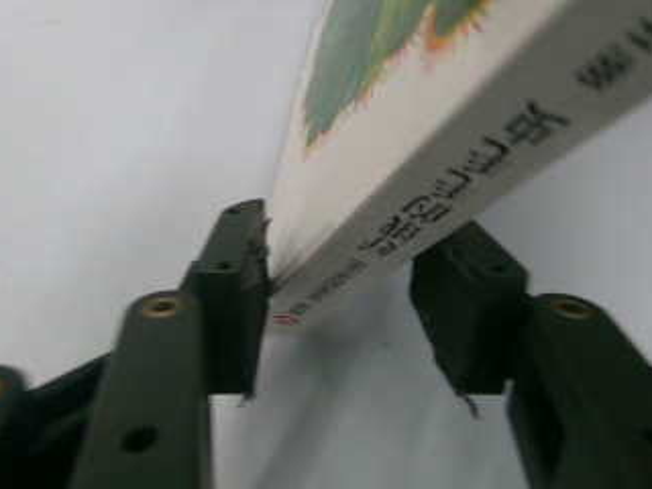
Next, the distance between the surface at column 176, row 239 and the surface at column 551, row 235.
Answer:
0.121 m
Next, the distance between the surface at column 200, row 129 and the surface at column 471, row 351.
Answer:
0.129 m
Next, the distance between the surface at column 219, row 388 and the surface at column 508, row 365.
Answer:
0.054 m
